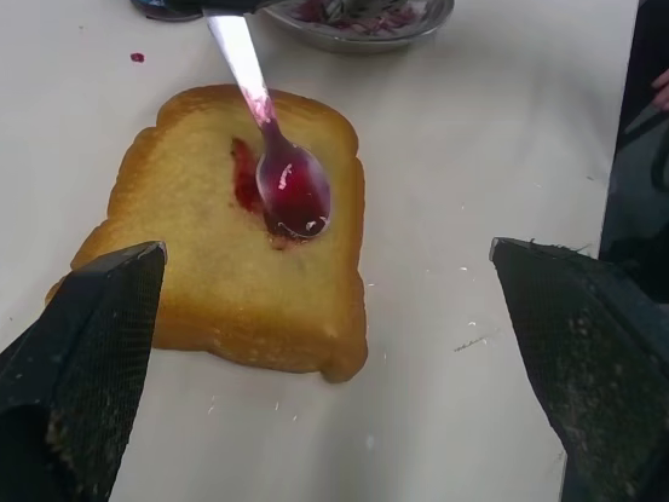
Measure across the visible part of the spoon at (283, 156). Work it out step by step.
True size ≈ 9.2 cm
Edges: (236, 16), (310, 237)
Apparent size = √((310 − 236)² + (237 − 16)²) = 233 px
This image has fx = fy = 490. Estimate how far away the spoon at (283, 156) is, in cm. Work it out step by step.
Depth = focal length × true size ÷ apparent size = 490 × 9.2 ÷ 233 = 19.3 cm
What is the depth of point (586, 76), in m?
0.314
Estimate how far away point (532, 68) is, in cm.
31.3
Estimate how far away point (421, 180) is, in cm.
24.3
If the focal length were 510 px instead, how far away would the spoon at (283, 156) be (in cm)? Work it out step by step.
Depth = focal length × true size ÷ apparent size = 510 × 9.2 ÷ 233 = 20.1 cm
